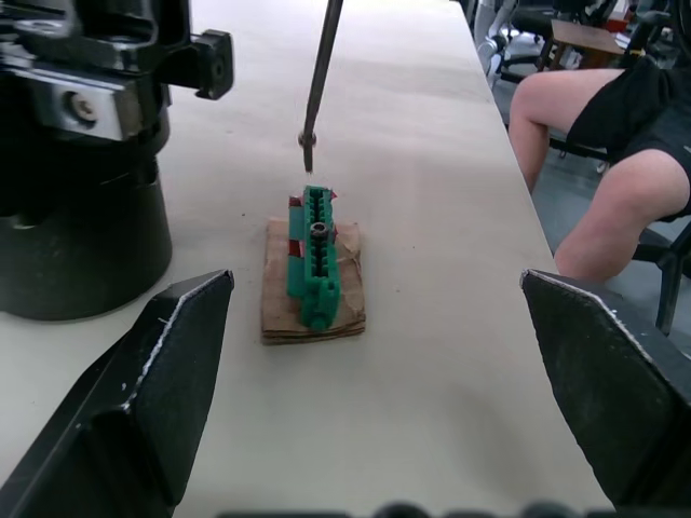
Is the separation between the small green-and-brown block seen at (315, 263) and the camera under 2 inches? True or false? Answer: False
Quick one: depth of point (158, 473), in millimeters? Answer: Approximately 62 millimeters
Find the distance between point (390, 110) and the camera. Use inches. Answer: Approximately 9.3 inches
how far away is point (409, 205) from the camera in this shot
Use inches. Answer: Approximately 6.5 inches
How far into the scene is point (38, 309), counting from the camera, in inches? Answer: Approximately 4.0 inches
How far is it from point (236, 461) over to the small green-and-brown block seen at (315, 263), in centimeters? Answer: Approximately 5.1 centimeters
